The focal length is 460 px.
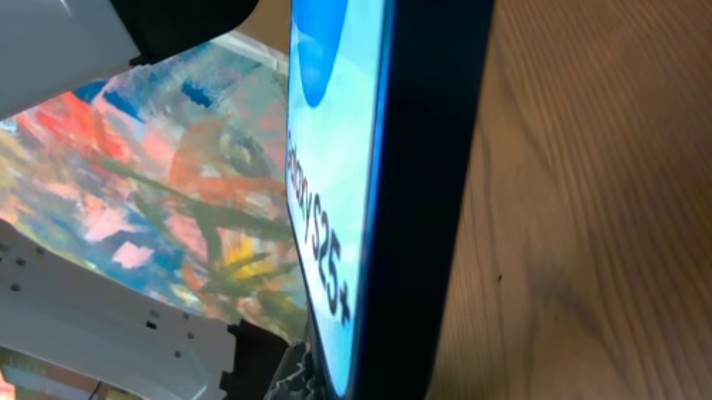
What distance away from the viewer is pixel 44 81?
0.599 feet

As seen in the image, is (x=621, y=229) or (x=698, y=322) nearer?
(x=698, y=322)

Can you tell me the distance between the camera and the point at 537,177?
37.0 centimetres

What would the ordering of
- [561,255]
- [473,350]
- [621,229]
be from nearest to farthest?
[621,229] < [561,255] < [473,350]

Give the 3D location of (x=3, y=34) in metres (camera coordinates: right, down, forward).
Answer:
(-0.139, -0.066, 0.171)

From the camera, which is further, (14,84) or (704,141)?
(704,141)

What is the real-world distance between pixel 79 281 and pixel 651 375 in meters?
0.337

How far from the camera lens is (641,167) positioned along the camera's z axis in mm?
294

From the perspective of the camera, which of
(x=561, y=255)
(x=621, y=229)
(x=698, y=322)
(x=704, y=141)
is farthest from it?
(x=561, y=255)

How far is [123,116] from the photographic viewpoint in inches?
34.81

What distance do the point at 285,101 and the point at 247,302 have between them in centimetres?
75.9

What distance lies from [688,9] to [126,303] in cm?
41.3

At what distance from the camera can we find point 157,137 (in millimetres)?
922

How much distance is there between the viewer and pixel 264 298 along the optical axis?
136.4 cm

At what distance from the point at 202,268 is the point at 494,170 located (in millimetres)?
1032

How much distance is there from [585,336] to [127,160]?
0.952 m

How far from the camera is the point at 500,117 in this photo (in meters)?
0.444

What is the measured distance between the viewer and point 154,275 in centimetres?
130.0

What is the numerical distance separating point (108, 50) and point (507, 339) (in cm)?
30.4

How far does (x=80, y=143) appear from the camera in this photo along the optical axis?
938mm

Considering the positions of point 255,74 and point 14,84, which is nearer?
point 14,84

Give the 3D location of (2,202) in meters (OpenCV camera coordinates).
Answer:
(-0.893, 0.007, 1.088)

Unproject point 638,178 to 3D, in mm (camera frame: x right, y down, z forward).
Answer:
(170, -13, 293)
